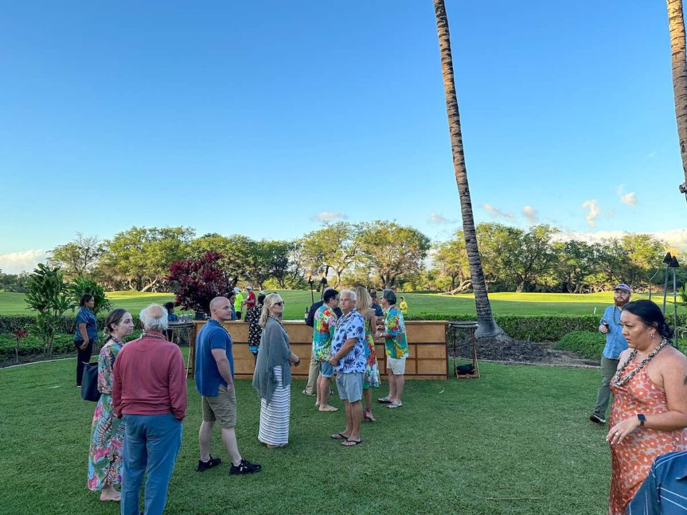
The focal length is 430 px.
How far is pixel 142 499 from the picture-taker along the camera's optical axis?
402 cm

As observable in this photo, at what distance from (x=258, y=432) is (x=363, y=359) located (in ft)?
5.79

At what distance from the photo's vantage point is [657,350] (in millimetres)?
2451

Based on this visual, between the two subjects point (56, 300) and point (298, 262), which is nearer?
point (56, 300)

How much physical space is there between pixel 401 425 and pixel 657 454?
12.8ft

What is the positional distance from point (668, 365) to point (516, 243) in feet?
180

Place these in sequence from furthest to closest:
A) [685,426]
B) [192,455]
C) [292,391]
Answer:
[292,391] > [192,455] > [685,426]

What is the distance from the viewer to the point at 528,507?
12.1 ft

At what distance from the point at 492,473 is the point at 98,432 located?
12.6 feet

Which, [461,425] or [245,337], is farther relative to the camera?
[245,337]

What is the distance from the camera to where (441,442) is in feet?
17.2

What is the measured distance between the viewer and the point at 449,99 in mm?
13406

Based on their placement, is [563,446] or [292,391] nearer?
[563,446]

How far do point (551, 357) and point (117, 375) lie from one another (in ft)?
35.8

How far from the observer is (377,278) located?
55.9 meters

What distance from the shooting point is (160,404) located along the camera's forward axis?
10.5 feet

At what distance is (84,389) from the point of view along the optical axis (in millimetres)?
4027

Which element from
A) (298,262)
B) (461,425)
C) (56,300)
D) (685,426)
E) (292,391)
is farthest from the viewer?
(298,262)

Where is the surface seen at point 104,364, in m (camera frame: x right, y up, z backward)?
(-2.19, -0.98, -3.97)

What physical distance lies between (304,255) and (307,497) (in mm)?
57694

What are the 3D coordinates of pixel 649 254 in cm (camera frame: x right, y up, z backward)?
(3620, 36, -5134)

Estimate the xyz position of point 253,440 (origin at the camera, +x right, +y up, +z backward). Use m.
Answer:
(-1.13, -2.31, -5.47)

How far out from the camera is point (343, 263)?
58.2 meters
